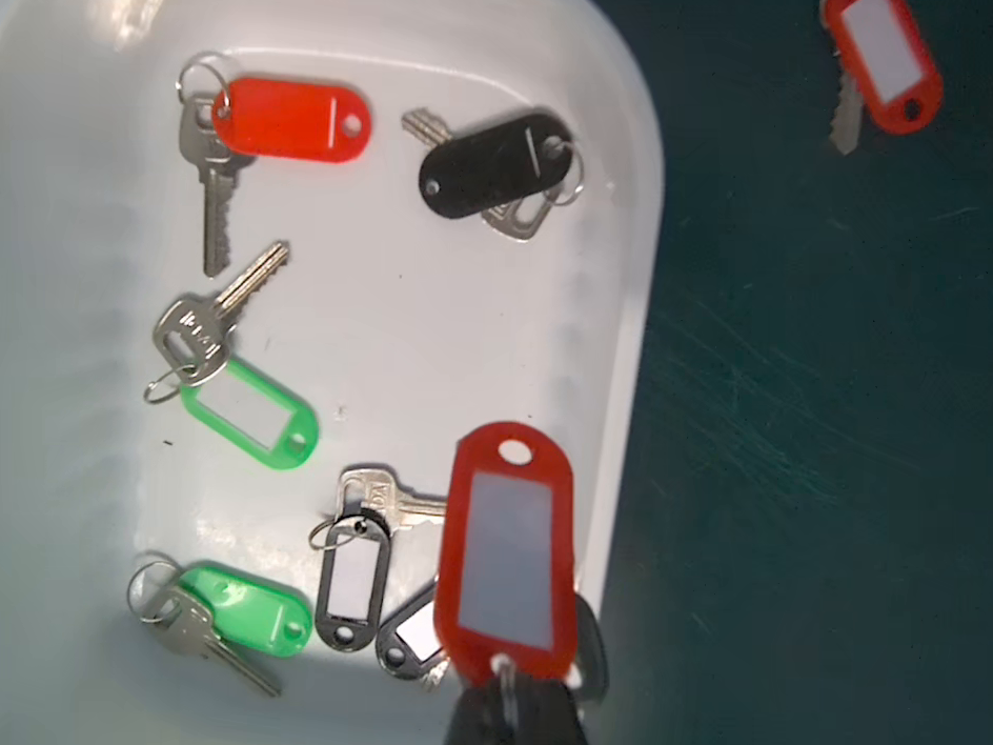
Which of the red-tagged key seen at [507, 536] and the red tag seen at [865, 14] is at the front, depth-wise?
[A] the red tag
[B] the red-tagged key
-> B
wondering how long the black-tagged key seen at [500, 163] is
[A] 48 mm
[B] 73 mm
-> A
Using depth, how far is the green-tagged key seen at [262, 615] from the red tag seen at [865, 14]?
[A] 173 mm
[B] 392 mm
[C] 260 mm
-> C
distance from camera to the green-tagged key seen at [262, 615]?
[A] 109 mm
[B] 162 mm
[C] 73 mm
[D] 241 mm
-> D
